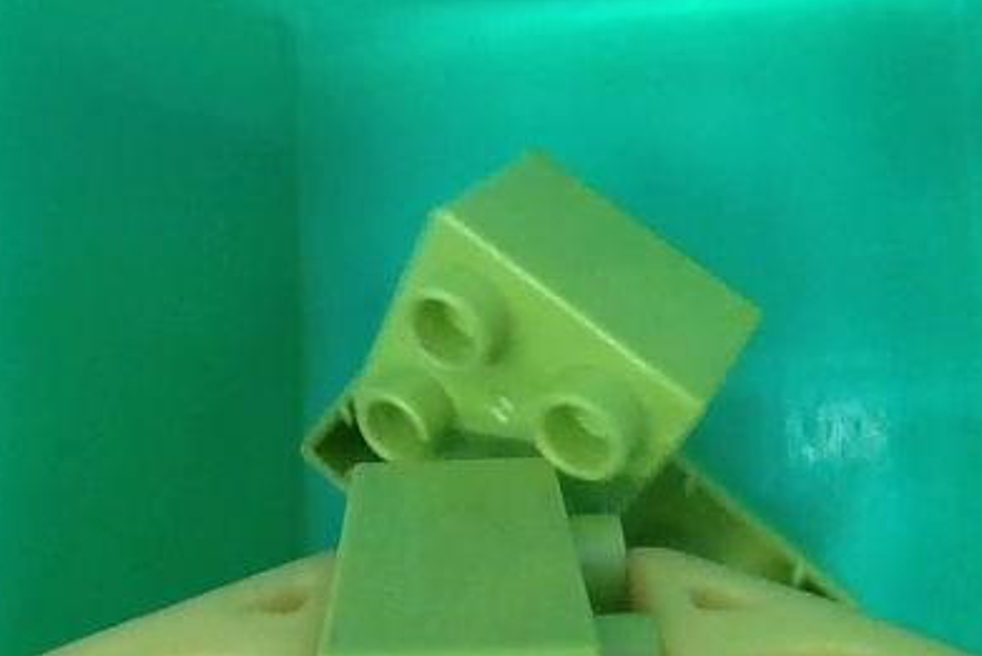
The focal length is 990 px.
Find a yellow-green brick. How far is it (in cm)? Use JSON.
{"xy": [455, 654], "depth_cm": 6.6}
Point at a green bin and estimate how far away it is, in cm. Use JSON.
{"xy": [111, 320], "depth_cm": 10.1}
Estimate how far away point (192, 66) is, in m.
0.120
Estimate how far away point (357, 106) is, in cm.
15.1
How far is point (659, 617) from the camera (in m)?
0.076
